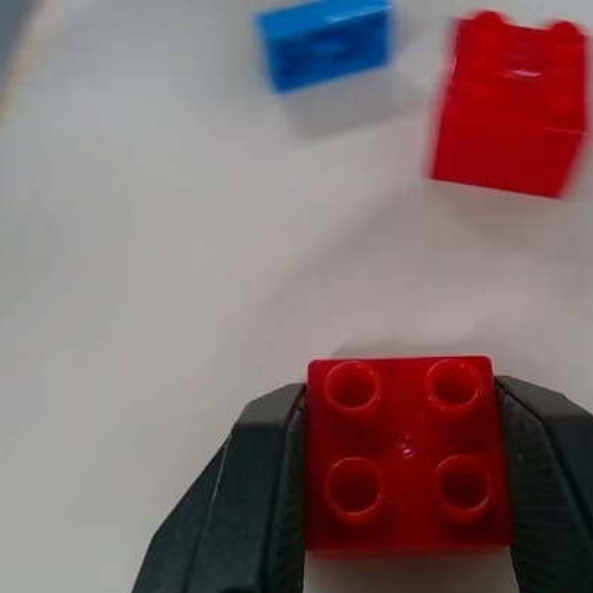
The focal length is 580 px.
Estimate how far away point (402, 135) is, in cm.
14.3
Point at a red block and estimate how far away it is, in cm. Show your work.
Pixel: (404, 476)
Edges: (404, 358), (408, 552)
Size in the image = √((408 − 404)² + (552 − 358)²) = 194 px
Physical size ≈ 3.1 cm
Depth = focal length × physical size / size in the image = 580 × 3.1 / 194 = 9.3 cm
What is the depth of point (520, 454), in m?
0.081
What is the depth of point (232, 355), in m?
0.113
